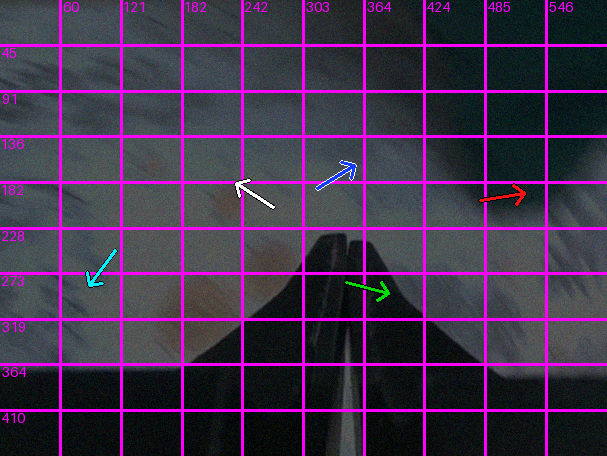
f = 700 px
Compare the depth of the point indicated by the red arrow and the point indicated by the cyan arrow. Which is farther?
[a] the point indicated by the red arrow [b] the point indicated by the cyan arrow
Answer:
a
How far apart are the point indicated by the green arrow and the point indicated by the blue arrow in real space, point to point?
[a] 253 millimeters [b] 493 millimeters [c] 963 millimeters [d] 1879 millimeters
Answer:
a
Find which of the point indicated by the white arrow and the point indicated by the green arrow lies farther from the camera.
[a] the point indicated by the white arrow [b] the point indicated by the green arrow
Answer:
a
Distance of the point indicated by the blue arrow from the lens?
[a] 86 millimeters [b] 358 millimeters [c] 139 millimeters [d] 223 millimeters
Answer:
b
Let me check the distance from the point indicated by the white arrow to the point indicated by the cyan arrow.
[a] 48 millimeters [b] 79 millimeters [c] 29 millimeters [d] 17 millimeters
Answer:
b
